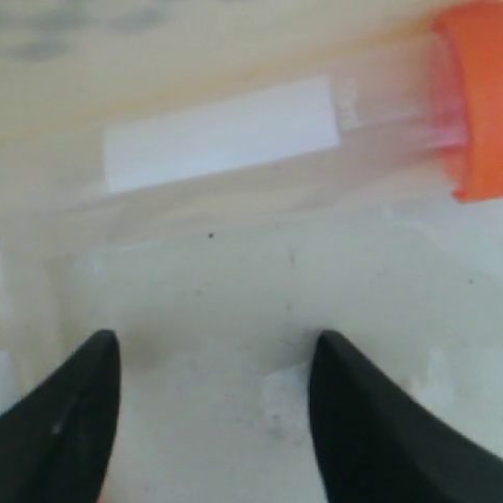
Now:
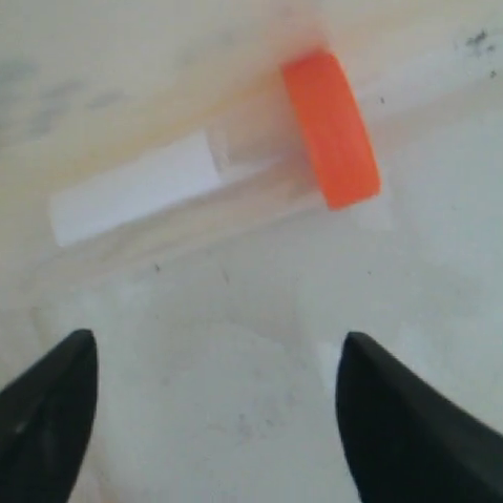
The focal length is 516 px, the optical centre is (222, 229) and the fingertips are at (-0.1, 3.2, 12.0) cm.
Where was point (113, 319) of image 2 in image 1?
[146, 289]
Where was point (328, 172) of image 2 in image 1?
[489, 151]
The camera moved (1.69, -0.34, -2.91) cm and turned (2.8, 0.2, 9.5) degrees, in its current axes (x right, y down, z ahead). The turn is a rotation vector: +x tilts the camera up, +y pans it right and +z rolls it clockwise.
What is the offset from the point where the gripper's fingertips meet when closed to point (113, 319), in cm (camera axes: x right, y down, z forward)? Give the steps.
Same point in image 1: (146, 289)
Lens distortion: small
Without the rotation = (146, 289) rotated by (-2.8, -0.2, -9.5) degrees = (157, 327)
Parallax in x = 157 - 113 = 44 px
Pixels from centre = 157 - 222 = -65 px
Depth = (focal length × move right - pixels from centre × move ahead) / parallax = (516 × 1.69 - (-65) × (-2.91)) / 44 = (872.04 - 189.15) / 44 = 682.89 / 44 = 15.5 cm
Right of the camera = (x - centre x) × depth / focal length = (113 - 222) × 15.5 / 516 = -3.3 cm
Down from the camera = (y - centre y) × depth / focal length = (319 - 229) × 15.5 / 516 = 2.7 cm
Offset = (right, down, depth) - fingertips = (-3.3, 2.7, 15.5) - (-0.1, 3.2, 12.0) = (-3.2, -0.5, 3.5) cm
Between the fingers? no
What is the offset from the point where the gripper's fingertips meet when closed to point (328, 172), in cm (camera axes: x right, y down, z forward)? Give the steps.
Same point in image 1: (489, 151)
Lens distortion: small
Without the rotation = (489, 151) rotated by (-2.8, -0.2, -9.5) degrees = (470, 134)
Parallax in x = 470 - 328 = 142 px
Pixels from centre = 470 - 222 = 248 px
Depth = (focal length × move right - pixels from centre × move ahead) / parallax = (516 × 1.69 - 248 × (-2.91)) / 142 = (872.04 - (-721.68)) / 142 = 1593.72 / 142 = 11.2 cm
Right of the camera = (x - centre x) × depth / focal length = (328 - 222) × 11.2 / 516 = 2.3 cm
Down from the camera = (y - centre y) × depth / focal length = (172 - 229) × 11.2 / 516 = -1.2 cm
Offset = (right, down, depth) - fingertips = (2.3, -1.2, 11.2) - (-0.1, 3.2, 12.0) = (2.4, -4.4, -0.8) cm
Between the fingers? no
